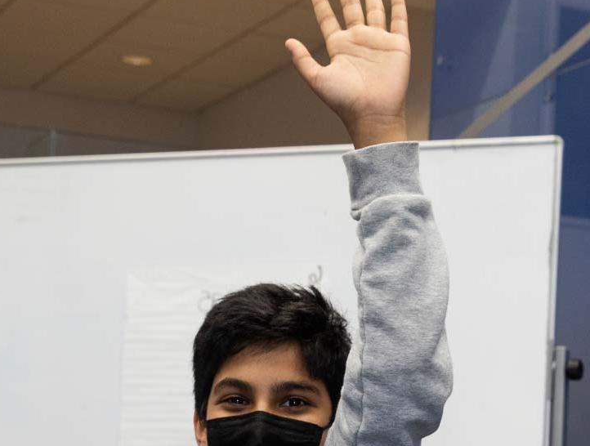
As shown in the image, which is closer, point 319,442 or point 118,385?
point 319,442

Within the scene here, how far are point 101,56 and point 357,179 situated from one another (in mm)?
5535

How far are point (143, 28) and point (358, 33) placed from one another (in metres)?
4.84

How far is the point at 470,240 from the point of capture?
209 cm

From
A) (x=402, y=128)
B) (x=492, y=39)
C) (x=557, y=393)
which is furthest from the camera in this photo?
(x=492, y=39)

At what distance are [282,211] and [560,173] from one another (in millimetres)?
529

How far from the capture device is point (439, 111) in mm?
2976

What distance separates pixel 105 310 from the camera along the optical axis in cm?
232

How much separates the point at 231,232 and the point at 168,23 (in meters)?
3.57

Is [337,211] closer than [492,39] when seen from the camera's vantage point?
Yes

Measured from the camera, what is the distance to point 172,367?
2.28 meters

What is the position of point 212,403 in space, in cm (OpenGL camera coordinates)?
(-8, -18, -117)

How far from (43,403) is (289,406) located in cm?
130

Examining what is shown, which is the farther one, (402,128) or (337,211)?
(337,211)

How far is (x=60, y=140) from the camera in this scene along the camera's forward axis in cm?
428

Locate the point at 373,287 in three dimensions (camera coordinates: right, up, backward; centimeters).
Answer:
(6, -5, -96)

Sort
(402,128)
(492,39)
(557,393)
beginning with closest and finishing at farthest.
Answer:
(402,128)
(557,393)
(492,39)

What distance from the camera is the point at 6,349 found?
7.79 ft

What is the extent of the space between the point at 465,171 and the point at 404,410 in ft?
4.01

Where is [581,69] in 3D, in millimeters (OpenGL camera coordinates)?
(557, 300, -2298)

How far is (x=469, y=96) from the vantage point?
2.83 meters

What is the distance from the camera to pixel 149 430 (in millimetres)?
2259

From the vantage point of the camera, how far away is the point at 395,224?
3.15 feet
